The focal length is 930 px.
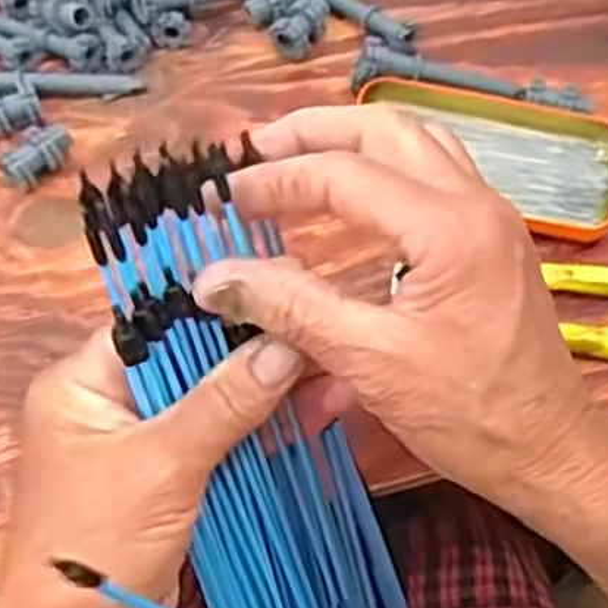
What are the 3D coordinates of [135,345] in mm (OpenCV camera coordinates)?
(-49, 12, 284)

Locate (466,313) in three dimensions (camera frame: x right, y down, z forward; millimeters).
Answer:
(47, 3, 262)

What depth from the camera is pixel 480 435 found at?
262 millimetres

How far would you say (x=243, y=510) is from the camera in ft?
1.187

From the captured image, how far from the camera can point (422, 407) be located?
0.266m

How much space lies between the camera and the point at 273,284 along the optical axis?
0.277 m

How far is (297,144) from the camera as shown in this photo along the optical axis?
12.14 inches

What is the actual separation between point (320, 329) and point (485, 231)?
2.20 inches

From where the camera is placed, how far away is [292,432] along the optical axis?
0.344 m

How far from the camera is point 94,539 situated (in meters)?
0.271

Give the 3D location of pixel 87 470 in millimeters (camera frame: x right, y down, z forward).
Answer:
(-63, 50, 286)

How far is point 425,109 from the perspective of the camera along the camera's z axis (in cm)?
50.7

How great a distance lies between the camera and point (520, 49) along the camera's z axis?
55.0cm
